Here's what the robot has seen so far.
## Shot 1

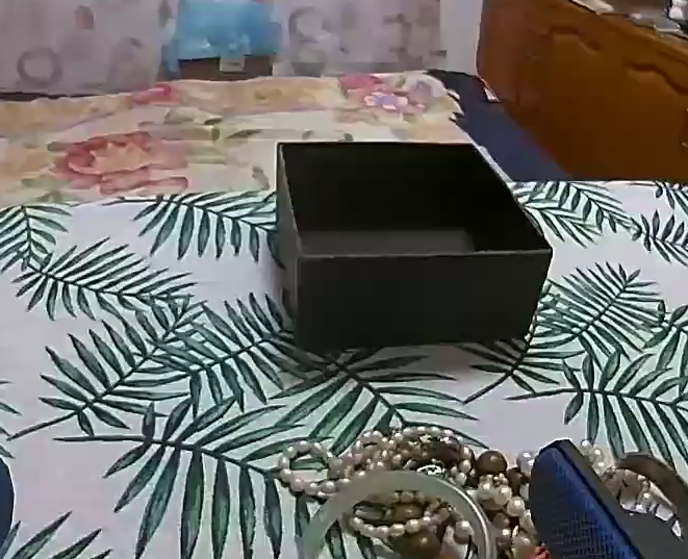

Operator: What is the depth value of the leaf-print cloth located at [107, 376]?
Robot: approximately 0.29 m
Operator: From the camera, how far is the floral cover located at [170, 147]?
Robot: approximately 1.21 m
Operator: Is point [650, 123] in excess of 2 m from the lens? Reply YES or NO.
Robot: NO
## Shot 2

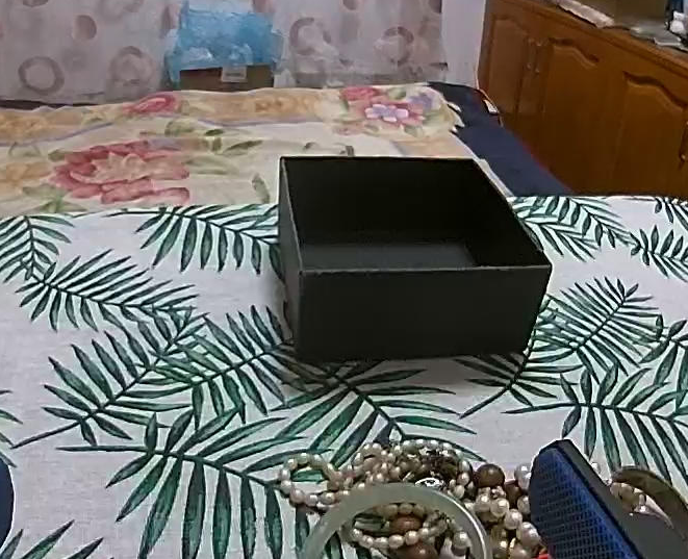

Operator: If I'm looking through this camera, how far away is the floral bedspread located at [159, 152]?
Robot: approximately 1.23 m
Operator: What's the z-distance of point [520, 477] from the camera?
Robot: approximately 0.26 m
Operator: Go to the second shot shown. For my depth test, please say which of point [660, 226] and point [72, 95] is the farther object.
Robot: point [72, 95]
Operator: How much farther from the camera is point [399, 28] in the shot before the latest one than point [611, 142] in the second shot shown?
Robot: 0.48 m
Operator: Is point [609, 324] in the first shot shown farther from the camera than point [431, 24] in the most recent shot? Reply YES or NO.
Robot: NO
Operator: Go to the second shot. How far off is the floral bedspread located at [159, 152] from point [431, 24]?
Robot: approximately 1.37 m
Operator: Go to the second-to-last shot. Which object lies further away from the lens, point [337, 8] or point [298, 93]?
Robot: point [337, 8]
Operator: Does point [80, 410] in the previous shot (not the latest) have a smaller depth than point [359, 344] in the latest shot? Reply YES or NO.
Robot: YES
